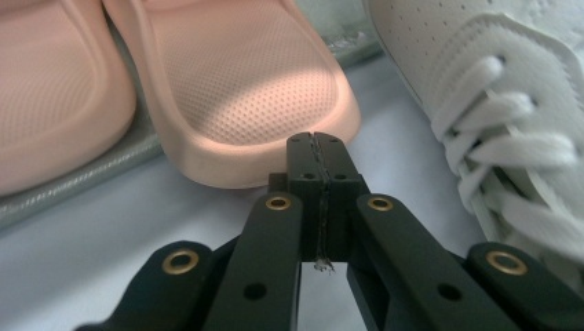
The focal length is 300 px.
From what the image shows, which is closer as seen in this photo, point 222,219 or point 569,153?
point 569,153

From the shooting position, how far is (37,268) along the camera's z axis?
122 millimetres

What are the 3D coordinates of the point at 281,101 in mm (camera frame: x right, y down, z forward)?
(-5, -28, 130)

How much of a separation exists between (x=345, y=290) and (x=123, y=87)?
0.139 m

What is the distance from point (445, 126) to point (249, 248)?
91 millimetres

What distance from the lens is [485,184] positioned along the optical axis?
0.104m

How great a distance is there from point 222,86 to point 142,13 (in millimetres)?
64

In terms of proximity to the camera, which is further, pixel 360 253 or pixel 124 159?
pixel 124 159

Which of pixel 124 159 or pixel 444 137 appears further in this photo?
pixel 124 159

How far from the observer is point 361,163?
0.507ft

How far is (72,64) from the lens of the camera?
0.461ft

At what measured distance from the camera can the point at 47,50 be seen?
0.475ft

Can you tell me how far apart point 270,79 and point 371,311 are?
10.3 centimetres

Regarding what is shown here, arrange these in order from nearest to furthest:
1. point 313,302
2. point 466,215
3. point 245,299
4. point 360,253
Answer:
point 245,299 → point 360,253 → point 313,302 → point 466,215

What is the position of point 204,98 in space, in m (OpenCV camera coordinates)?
(-0.038, -0.029, 0.129)

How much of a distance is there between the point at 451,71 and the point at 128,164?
5.82 inches

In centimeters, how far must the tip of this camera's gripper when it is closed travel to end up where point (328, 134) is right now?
1.6

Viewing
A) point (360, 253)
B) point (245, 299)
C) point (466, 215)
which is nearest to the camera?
point (245, 299)

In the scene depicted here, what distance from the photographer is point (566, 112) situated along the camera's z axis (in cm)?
7.2

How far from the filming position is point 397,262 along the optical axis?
5.8cm

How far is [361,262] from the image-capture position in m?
0.079

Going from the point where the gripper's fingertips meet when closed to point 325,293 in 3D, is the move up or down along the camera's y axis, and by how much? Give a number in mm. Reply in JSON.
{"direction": "down", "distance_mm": 56}

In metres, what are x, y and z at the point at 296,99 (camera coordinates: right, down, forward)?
(0.002, -0.028, 0.129)

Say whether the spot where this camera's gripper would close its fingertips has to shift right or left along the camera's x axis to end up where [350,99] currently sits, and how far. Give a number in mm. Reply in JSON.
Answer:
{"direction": "right", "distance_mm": 21}

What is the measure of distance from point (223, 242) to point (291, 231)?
0.236 ft

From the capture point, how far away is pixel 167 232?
0.434 feet

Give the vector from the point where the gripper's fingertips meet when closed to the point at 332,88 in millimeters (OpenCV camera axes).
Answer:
(13, -29, 23)
